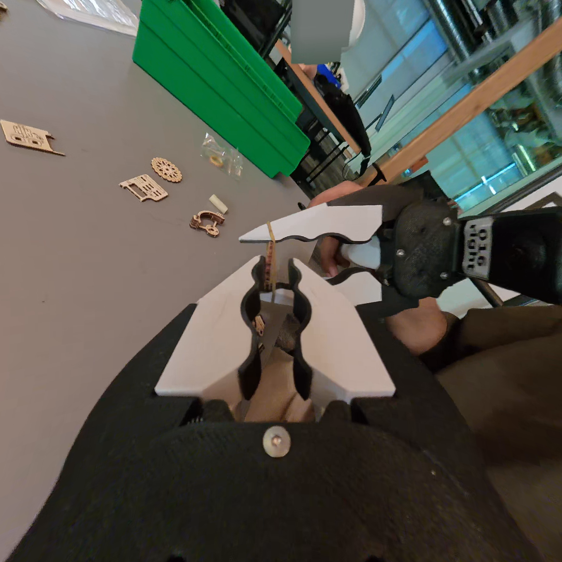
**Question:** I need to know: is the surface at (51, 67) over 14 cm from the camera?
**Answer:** Yes.

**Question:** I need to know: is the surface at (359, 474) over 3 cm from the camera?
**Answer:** Yes.

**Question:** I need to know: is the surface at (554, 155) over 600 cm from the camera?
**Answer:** No.

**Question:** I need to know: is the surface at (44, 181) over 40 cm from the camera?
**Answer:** No.

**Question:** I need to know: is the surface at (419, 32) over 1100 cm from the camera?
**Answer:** No.

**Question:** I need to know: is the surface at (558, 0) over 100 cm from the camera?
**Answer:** Yes.

